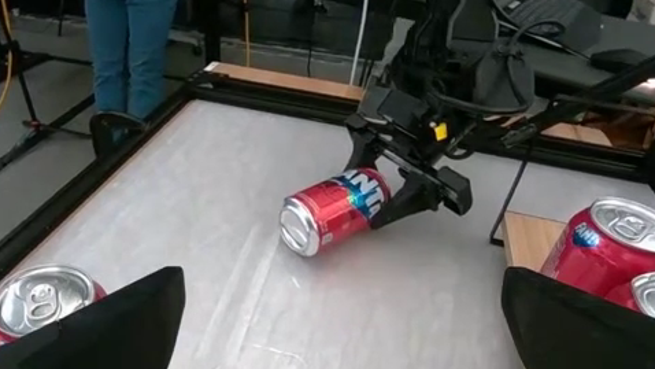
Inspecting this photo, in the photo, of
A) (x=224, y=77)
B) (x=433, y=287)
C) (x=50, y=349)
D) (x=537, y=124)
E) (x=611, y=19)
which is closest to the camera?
(x=50, y=349)

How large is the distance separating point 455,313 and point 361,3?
77.0 centimetres

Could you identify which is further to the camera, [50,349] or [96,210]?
[96,210]

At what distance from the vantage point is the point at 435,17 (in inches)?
18.51

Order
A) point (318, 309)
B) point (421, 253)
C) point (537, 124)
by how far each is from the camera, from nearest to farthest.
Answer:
point (318, 309), point (421, 253), point (537, 124)

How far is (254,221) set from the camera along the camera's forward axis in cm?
50.3

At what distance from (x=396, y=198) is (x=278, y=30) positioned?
3133 mm

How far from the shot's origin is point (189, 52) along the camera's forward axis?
2971 millimetres

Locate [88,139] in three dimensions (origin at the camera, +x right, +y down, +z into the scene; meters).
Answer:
(-1.150, -0.218, 2.063)

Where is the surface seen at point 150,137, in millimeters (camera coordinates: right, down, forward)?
(-250, -65, 611)

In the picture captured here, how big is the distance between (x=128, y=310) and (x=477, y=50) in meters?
0.468

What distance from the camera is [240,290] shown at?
16.51 inches

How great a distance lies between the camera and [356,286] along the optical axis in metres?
0.443

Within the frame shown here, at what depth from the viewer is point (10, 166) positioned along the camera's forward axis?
5.986ft

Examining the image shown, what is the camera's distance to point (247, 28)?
297.0 cm

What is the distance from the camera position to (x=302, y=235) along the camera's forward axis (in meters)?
0.442

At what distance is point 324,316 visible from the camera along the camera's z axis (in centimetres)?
40.7

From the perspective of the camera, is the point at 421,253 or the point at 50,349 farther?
the point at 421,253

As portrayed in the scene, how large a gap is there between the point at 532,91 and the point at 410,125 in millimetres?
121

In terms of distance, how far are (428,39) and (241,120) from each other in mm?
322

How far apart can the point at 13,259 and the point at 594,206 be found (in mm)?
484

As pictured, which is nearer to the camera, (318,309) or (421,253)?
(318,309)

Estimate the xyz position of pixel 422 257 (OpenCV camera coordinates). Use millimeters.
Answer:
(103, 80, 490)
